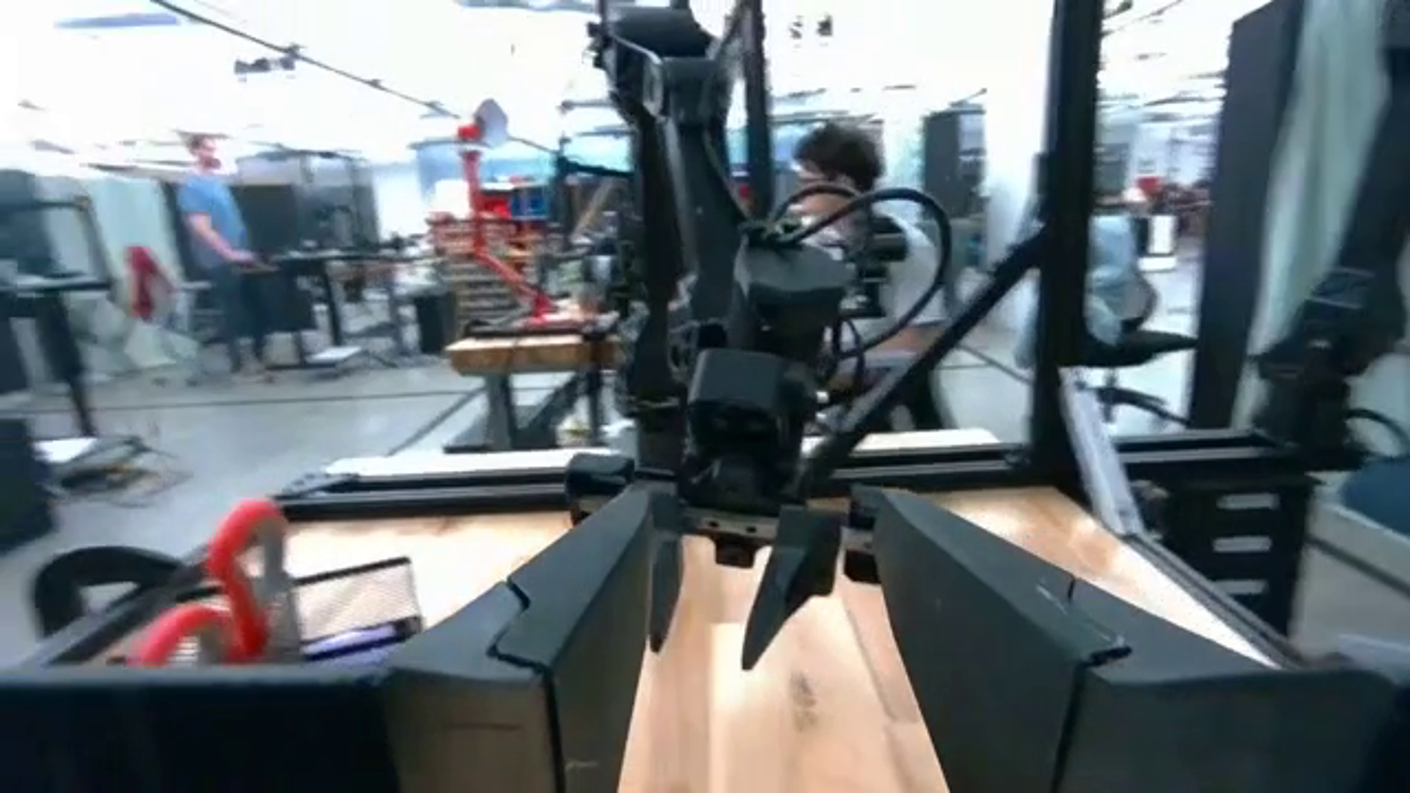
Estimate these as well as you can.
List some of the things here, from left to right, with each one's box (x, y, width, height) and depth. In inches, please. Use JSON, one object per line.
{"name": "black standing desk", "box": [0, 275, 110, 163], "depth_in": 131.8}
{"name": "red scissors", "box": [132, 500, 168, 165], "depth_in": 10.6}
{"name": "black standing desk", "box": [269, 251, 97, 119], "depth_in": 197.9}
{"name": "wooden workbench", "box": [291, 430, 978, 363], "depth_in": 15.0}
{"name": "black office chair", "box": [1080, 273, 116, 150], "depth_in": 122.6}

